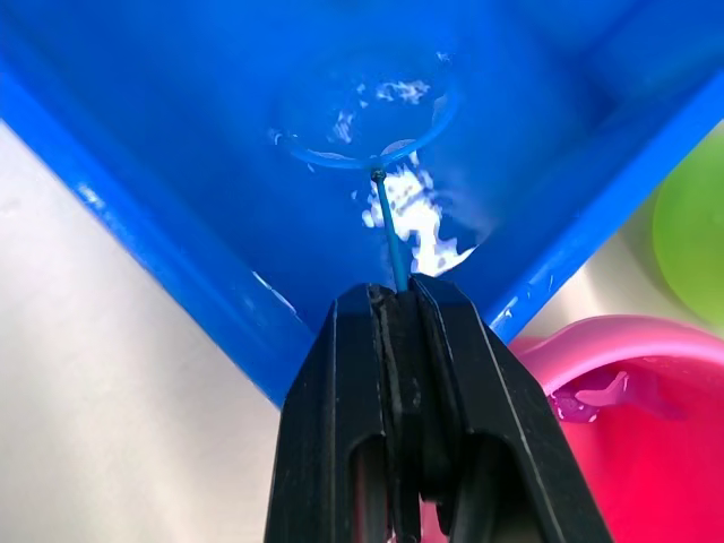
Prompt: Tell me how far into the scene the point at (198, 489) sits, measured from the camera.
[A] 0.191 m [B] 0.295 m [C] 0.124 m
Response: [A] 0.191 m

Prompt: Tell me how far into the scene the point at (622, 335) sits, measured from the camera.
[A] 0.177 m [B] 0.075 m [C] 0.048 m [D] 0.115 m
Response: [D] 0.115 m

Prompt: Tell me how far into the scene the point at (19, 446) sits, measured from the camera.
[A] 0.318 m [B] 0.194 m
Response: [B] 0.194 m

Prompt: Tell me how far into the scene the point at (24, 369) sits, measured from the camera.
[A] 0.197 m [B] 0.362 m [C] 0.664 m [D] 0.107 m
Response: [A] 0.197 m

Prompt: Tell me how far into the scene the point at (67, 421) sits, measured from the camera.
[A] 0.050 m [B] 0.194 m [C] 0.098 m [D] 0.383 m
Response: [B] 0.194 m

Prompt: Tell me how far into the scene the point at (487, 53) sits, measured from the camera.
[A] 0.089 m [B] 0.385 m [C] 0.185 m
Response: [C] 0.185 m

